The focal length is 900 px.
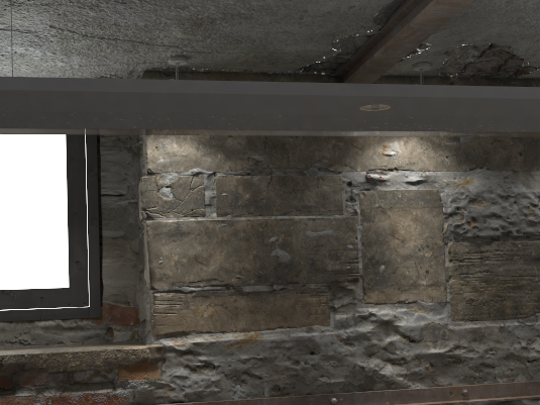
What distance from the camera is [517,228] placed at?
3766 millimetres

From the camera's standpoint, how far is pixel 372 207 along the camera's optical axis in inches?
145

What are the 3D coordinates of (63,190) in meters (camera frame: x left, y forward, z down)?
(0.87, 3.84, -0.05)

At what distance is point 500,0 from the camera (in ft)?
9.23

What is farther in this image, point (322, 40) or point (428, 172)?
point (428, 172)

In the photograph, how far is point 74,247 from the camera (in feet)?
12.5

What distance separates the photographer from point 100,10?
2.84 meters

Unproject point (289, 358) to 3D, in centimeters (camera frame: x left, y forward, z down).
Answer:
(-8, 353, 62)

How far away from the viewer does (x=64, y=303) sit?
148 inches

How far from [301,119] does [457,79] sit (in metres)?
1.92

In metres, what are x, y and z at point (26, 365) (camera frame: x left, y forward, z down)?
(0.90, 3.34, 0.60)

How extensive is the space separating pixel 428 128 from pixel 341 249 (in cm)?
155

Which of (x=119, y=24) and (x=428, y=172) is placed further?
(x=428, y=172)

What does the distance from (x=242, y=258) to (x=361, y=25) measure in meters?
1.04

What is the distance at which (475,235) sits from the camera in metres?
3.73

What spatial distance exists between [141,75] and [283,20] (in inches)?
36.3

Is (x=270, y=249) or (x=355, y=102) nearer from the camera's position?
(x=355, y=102)

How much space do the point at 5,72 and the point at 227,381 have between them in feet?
4.85

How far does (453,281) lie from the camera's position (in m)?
3.70

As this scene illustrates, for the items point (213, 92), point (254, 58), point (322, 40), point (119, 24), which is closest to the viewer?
point (213, 92)

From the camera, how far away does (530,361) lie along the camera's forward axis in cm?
371

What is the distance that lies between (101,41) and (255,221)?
0.91 metres

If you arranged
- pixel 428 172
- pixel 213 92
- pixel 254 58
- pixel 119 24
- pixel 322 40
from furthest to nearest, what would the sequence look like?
pixel 428 172, pixel 254 58, pixel 322 40, pixel 119 24, pixel 213 92
